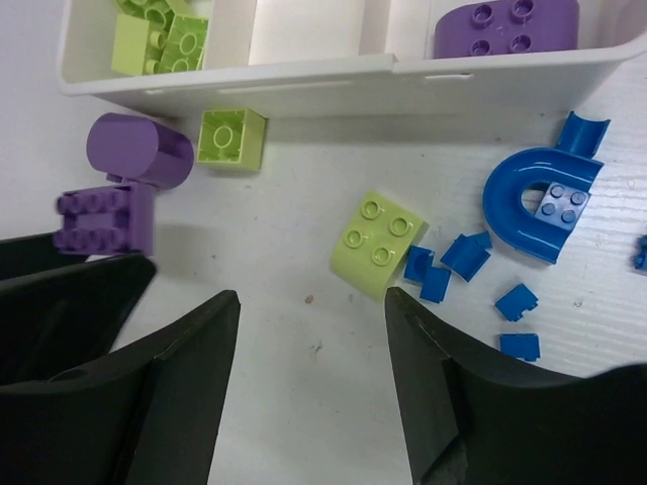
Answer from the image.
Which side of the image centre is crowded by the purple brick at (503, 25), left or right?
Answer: Right
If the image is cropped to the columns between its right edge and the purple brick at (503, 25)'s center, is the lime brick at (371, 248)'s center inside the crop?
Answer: No
